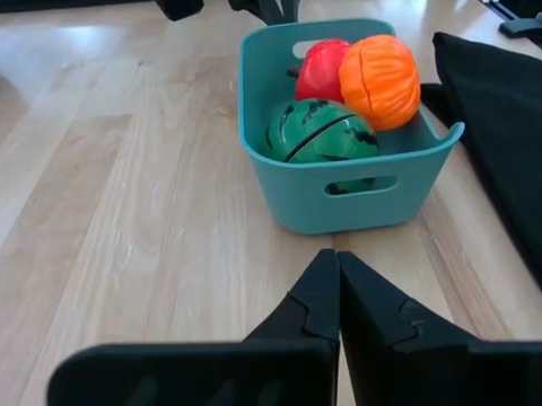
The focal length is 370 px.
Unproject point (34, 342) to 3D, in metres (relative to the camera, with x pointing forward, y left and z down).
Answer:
(0.180, 0.110, 0.065)

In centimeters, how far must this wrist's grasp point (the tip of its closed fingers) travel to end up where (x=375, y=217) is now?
8.6

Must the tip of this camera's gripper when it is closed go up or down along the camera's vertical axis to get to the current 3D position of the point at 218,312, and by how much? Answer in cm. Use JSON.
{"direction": "down", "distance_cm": 3.3}

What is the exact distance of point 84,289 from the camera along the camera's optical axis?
197 millimetres

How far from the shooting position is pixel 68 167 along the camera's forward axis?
0.892ft

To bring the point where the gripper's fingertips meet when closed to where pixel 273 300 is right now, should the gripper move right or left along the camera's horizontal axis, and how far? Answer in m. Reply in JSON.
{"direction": "left", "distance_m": 0.019}

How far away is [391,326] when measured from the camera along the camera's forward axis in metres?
0.062

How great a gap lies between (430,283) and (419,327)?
126mm

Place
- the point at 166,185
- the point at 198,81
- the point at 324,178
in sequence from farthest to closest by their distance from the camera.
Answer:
1. the point at 198,81
2. the point at 166,185
3. the point at 324,178

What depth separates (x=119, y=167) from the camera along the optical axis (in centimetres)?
26.6

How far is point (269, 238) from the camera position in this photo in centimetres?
20.5

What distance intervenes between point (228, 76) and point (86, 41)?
0.659 feet

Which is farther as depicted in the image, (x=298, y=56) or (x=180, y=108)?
(x=180, y=108)

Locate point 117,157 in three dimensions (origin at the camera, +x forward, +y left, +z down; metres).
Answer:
(0.273, 0.109, -0.033)

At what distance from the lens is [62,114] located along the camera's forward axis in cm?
32.4

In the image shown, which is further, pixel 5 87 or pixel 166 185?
pixel 5 87

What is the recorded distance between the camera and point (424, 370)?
0.148 ft

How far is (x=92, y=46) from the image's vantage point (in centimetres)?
41.9

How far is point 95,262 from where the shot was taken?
20.9 centimetres

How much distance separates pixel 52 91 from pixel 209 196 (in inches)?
8.77

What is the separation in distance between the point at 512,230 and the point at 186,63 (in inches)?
12.56

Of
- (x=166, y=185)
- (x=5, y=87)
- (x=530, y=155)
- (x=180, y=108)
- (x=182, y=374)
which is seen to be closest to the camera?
(x=182, y=374)

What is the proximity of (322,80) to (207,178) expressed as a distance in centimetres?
9.7

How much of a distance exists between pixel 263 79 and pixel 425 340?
228 millimetres

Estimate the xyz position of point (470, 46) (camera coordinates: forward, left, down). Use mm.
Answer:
(264, -152, -119)

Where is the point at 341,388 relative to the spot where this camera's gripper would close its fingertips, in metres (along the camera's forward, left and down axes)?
(0.038, -0.008, 0.056)

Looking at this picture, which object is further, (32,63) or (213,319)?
(32,63)
